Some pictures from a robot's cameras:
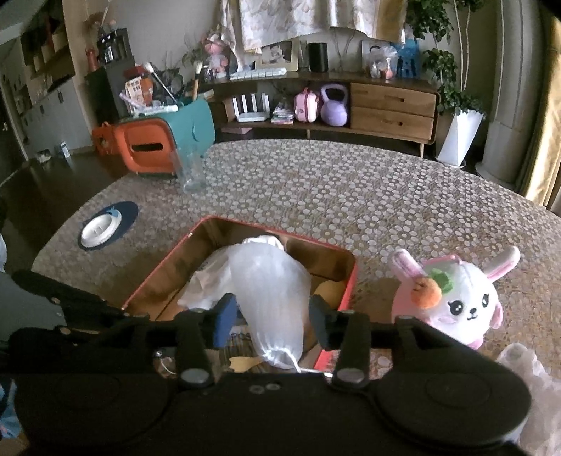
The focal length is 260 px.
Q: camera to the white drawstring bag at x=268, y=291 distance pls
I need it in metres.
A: 0.22 metres.
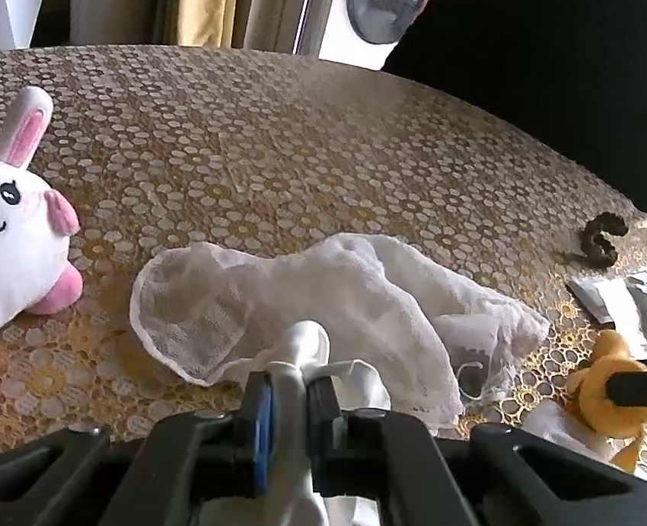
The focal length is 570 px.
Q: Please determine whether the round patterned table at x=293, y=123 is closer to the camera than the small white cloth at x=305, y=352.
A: Nope.
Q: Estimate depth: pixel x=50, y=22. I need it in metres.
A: 1.63 metres.
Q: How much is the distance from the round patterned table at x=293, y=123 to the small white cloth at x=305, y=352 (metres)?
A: 0.41 metres.
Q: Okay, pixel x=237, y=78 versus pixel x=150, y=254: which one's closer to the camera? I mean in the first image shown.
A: Pixel x=150, y=254.
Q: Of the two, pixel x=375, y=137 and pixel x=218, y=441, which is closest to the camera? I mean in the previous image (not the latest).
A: Pixel x=218, y=441.
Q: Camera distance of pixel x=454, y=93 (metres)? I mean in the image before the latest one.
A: 1.12 metres.
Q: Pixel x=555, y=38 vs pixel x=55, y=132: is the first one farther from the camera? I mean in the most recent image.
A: Yep.
